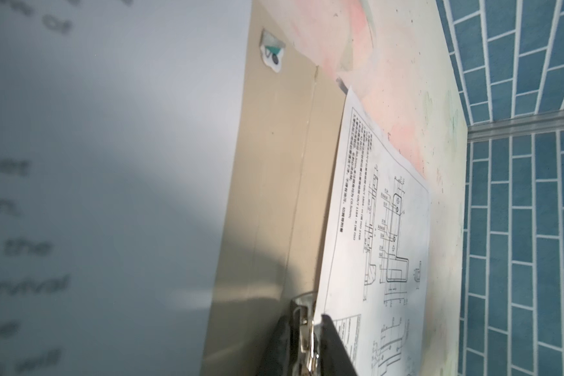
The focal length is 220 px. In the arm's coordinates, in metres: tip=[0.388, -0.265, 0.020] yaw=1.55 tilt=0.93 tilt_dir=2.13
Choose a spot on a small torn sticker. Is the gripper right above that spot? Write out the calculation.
Small torn sticker: pixel (272, 54)
Going straight down, the gripper lands at: (301, 323)
Error right in the image ≈ -0.010 m
Error up in the image ≈ 0.106 m
Image right, in the arm's axes = (cos(yaw), sin(yaw)) = (cos(1.55), sin(1.55)) = (0.021, 1.000)
Image up, in the arm's axes = (-sin(yaw), cos(yaw)) = (-1.000, 0.021)
Move = error right · image right + error up · image up = -0.010 · (0.021, 1.000) + 0.106 · (-1.000, 0.021) = (-0.106, -0.008) m
New position = tip + move = (0.388, -0.265) + (-0.106, -0.008) = (0.282, -0.273) m
Length of the move = √((-0.106)² + (-0.008)²) = 0.106 m
Lined up (within 0.02 m)? 0.106 ≥ 0.02, so no
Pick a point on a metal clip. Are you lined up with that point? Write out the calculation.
Metal clip: pixel (305, 323)
Going straight down, the gripper lands at: (301, 323)
Error right in the image ≈ 0.001 m
Error up in the image ≈ -0.001 m
Image right, in the arm's axes = (cos(yaw), sin(yaw)) = (cos(1.55), sin(1.55)) = (0.021, 1.000)
Image up, in the arm's axes = (-sin(yaw), cos(yaw)) = (-1.000, 0.021)
Move = error right · image right + error up · image up = 0.001 · (0.021, 1.000) + (-0.001) · (-1.000, 0.021) = (0.001, 0.001) m
New position = tip + move = (0.388, -0.265) + (0.001, 0.001) = (0.389, -0.264) m
Length of the move = √(0.001² + 0.001²) = 0.001 m
Lined up (within 0.02 m)? 0.001 < 0.02, so yes
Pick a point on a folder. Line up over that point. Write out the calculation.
Folder: pixel (279, 188)
Going straight down, the gripper lands at: (301, 323)
Error right in the image ≈ -0.007 m
Error up in the image ≈ 0.054 m
Image right, in the arm's axes = (cos(yaw), sin(yaw)) = (cos(1.55), sin(1.55)) = (0.021, 1.000)
Image up, in the arm's axes = (-sin(yaw), cos(yaw)) = (-1.000, 0.021)
Move = error right · image right + error up · image up = -0.007 · (0.021, 1.000) + 0.054 · (-1.000, 0.021) = (-0.054, -0.006) m
New position = tip + move = (0.388, -0.265) + (-0.054, -0.006) = (0.334, -0.271) m
Length of the move = √((-0.054)² + (-0.006)²) = 0.054 m
Lined up to begin with (within 0.02 m)? 0.054 ≥ 0.02, so no
